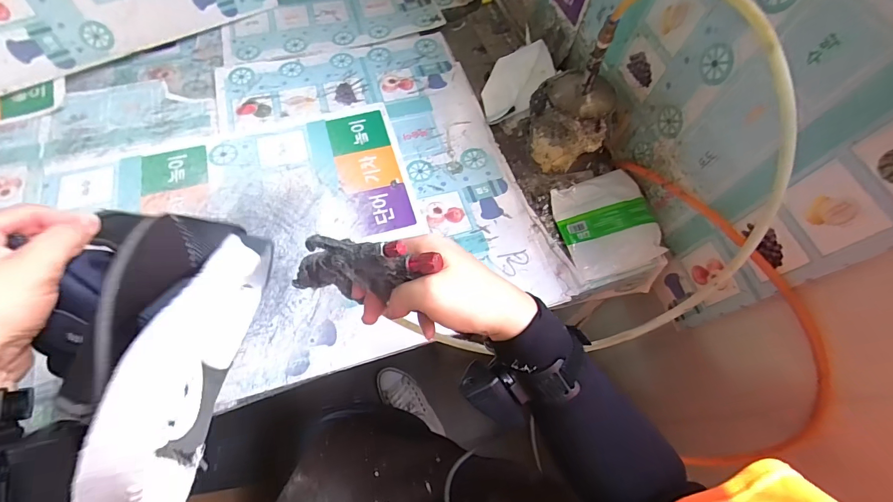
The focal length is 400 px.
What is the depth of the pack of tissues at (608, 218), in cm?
53.0
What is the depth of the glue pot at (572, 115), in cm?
53.1
